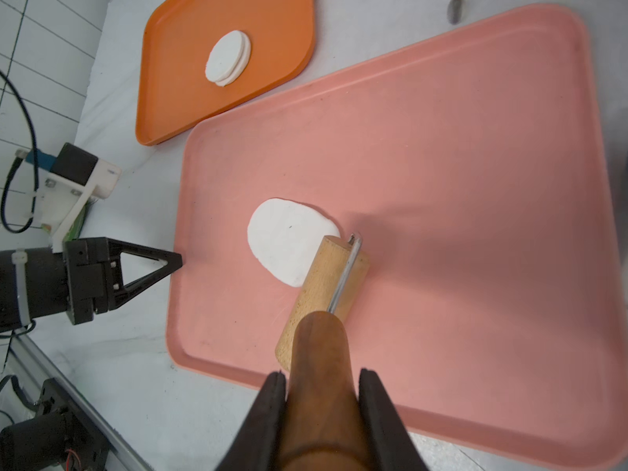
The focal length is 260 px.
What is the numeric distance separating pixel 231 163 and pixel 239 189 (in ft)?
0.12

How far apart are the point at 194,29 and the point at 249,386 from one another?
47.2 centimetres

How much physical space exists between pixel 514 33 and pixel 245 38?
0.28 m

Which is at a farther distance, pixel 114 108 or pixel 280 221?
pixel 114 108

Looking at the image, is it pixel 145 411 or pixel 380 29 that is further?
pixel 145 411

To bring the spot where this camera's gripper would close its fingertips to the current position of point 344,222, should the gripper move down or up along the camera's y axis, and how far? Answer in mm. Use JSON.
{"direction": "up", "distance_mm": 62}

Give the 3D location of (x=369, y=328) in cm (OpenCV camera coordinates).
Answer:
(4.4, 6.9, 20.9)

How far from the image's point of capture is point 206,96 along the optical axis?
0.37 meters

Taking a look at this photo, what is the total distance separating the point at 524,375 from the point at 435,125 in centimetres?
17.5

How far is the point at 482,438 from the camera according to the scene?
163mm

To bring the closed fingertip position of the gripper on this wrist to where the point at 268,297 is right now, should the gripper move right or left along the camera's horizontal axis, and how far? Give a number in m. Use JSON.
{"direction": "left", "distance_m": 0.049}

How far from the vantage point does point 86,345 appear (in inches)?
16.18

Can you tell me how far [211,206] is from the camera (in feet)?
1.06

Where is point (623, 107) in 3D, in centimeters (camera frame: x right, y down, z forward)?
(19.0, -7.3, 15.4)

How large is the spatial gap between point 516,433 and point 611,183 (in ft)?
0.50

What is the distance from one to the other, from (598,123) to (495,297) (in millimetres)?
116

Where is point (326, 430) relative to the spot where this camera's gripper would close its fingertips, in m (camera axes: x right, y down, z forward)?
(-0.002, -0.010, -0.036)

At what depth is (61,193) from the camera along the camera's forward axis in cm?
25.0

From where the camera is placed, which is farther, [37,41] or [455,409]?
[37,41]

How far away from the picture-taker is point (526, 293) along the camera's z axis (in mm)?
164

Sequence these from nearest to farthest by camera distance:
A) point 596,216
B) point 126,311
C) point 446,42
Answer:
point 596,216 < point 446,42 < point 126,311

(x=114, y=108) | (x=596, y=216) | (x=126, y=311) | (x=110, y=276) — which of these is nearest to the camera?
(x=596, y=216)

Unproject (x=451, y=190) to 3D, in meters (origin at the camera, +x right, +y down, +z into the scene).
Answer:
(0.104, -0.032, 0.195)

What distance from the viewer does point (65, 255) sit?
23.4 centimetres

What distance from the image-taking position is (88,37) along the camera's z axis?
22.61 inches

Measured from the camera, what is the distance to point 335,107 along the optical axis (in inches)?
10.20

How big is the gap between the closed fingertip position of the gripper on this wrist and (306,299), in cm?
8.6
